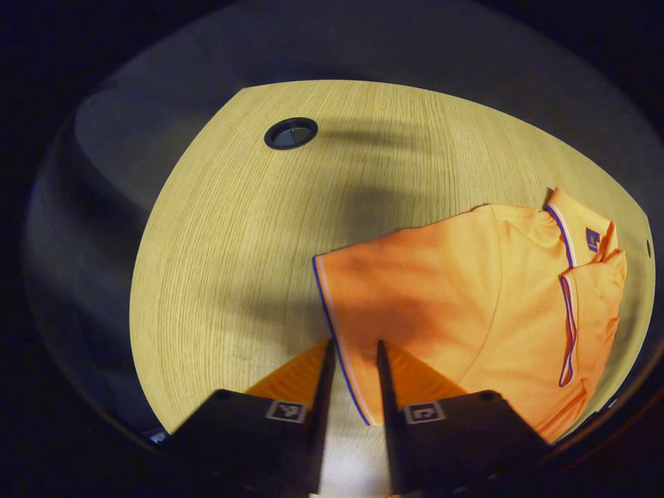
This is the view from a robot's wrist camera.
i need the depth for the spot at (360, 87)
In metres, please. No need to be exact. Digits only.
0.21
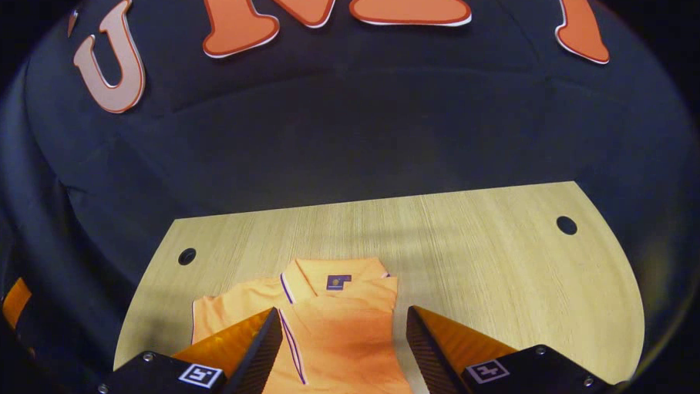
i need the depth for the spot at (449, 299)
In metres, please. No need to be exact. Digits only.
0.32
